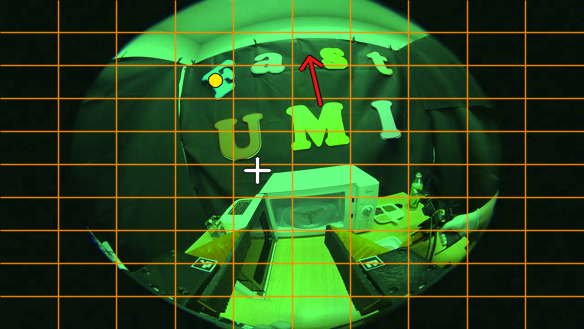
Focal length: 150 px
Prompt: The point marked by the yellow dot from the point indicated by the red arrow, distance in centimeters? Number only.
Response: 65.8

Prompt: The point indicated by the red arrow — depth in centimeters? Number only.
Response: 70.3

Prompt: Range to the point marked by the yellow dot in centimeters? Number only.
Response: 71.4

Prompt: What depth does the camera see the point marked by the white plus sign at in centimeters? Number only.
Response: 81.2

